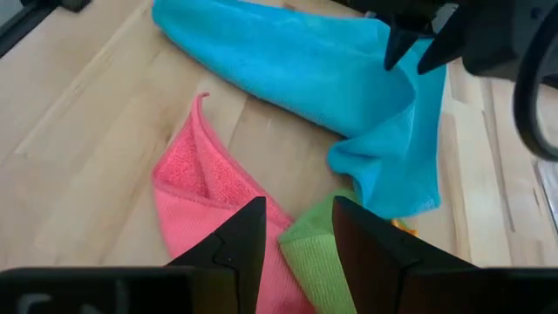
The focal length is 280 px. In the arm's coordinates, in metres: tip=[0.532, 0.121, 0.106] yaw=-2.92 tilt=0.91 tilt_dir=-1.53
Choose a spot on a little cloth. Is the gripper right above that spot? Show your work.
Little cloth: pixel (307, 241)
Going straight down, the gripper lands at: (256, 261)
Error right in the picture ≈ 0.025 m
Error up in the picture ≈ 0.006 m
Picture right, in the arm's axes = (cos(yaw), sin(yaw)) = (cos(-2.92), sin(-2.92)) = (-0.976, -0.220)
Picture up, in the arm's axes = (-sin(yaw), cos(yaw)) = (0.220, -0.976)
Move = error right * picture right + error up * picture up = 0.025 * (-0.976, -0.220) + 0.006 * (0.220, -0.976) = (-0.023, -0.011) m
New position = tip + move = (0.532, 0.121) + (-0.023, -0.011) = (0.509, 0.110) m
Distance to move = sqrt((-0.023)^2 + (-0.011)^2) = 0.025 m
Lined up (within 0.02 m)? 0.025 >= 0.02, so no
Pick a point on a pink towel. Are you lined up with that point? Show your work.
Pink towel: pixel (202, 182)
Going straight down, the gripper lands at: (256, 261)
Error right in the picture ≈ -0.044 m
Error up in the picture ≈ 0.051 m
Picture right, in the arm's axes = (cos(yaw), sin(yaw)) = (cos(-2.92), sin(-2.92)) = (-0.976, -0.220)
Picture up, in the arm's axes = (-sin(yaw), cos(yaw)) = (0.220, -0.976)
Move = error right * picture right + error up * picture up = -0.044 * (-0.976, -0.220) + 0.051 * (0.220, -0.976) = (0.054, -0.040) m
New position = tip + move = (0.532, 0.121) + (0.054, -0.040) = (0.586, 0.081) m
Distance to move = sqrt(0.054^2 + (-0.040)^2) = 0.067 m
Lined up (within 0.02 m)? 0.067 >= 0.02, so no
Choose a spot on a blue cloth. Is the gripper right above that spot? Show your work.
Blue cloth: pixel (301, 58)
Going straight down, the gripper lands at: (256, 261)
Error right in the picture ≈ 0.032 m
Error up in the picture ≈ 0.188 m
Picture right, in the arm's axes = (cos(yaw), sin(yaw)) = (cos(-2.92), sin(-2.92)) = (-0.976, -0.220)
Picture up, in the arm's axes = (-sin(yaw), cos(yaw)) = (0.220, -0.976)
Move = error right * picture right + error up * picture up = 0.032 * (-0.976, -0.220) + 0.188 * (0.220, -0.976) = (0.010, -0.191) m
New position = tip + move = (0.532, 0.121) + (0.010, -0.191) = (0.542, -0.070) m
Distance to move = sqrt(0.010^2 + (-0.191)^2) = 0.191 m
Lined up (within 0.02 m)? 0.191 >= 0.02, so no
